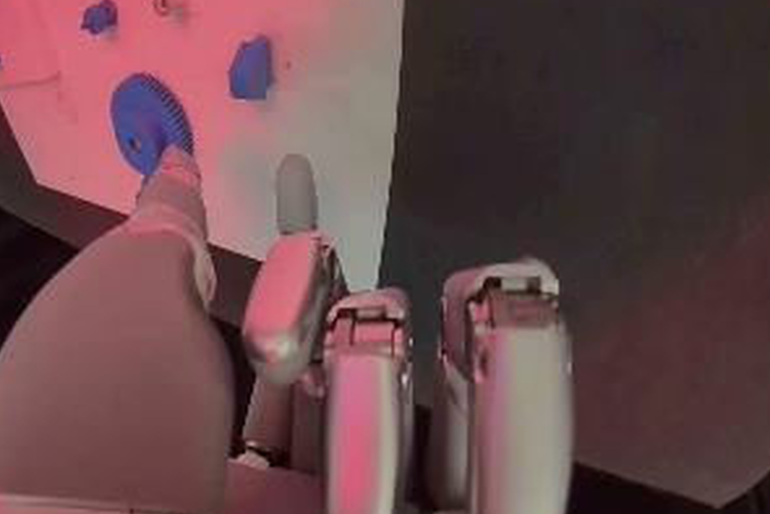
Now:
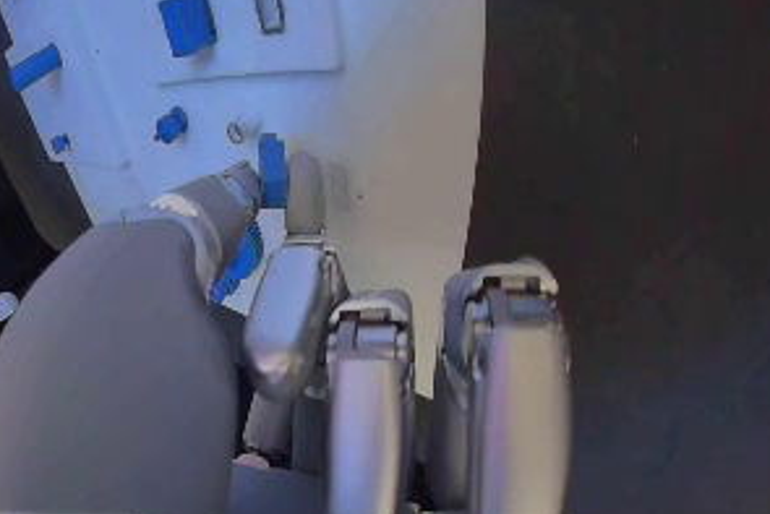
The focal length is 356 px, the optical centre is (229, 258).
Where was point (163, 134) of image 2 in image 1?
[89, 23]
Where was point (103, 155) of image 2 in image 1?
[32, 65]
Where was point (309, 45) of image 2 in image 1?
out of view
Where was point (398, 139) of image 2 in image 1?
out of view
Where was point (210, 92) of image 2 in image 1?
out of view
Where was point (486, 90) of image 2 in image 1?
out of view
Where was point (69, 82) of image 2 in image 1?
out of view
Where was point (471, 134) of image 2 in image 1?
out of view
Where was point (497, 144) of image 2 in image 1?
out of view
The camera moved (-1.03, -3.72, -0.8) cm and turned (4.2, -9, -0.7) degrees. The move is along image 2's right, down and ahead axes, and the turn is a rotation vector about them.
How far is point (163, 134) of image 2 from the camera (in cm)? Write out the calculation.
Same point in image 1: (89, 23)
Lens distortion: too large to triangulate
Depth by eye ≈ 20.5 cm
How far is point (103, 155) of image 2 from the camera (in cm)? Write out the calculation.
Same point in image 1: (32, 65)
Lens distortion: too large to triangulate
Depth by eye ≈ 28.1 cm
